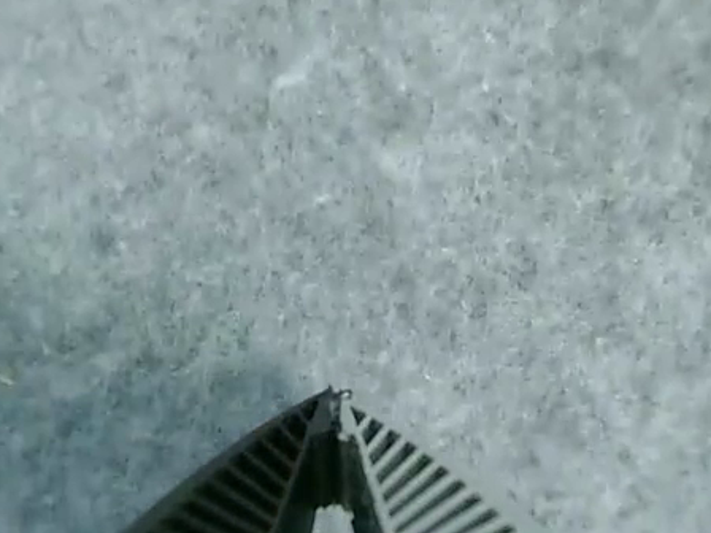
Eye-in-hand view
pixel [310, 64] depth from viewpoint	15 centimetres.
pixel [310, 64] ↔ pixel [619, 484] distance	10 centimetres.
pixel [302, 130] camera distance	15 centimetres.
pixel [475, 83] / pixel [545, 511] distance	9 centimetres.
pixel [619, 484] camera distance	13 centimetres.
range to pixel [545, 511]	13 centimetres.
